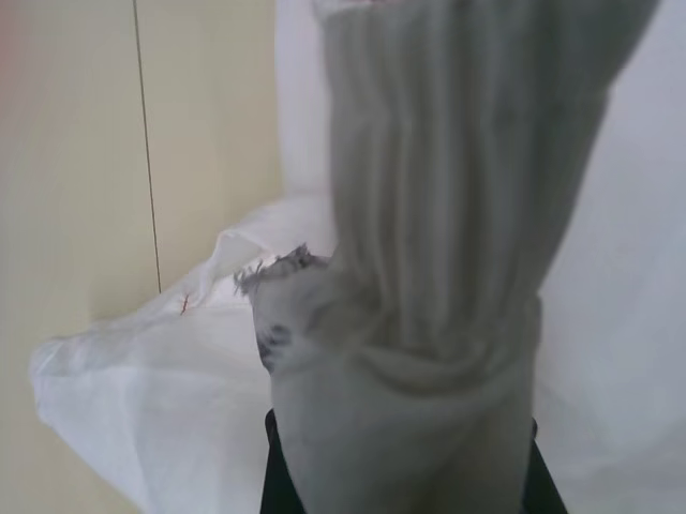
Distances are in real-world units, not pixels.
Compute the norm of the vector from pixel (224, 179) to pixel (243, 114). 3.6 cm
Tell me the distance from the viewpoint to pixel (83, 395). 20.2 cm
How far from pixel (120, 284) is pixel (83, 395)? 8.7 cm
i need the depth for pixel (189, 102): 24.5 cm
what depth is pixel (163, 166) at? 25.5 cm
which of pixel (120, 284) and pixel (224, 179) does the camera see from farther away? pixel (120, 284)
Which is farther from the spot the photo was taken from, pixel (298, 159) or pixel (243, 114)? pixel (243, 114)
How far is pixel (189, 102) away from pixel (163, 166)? 4.2 cm
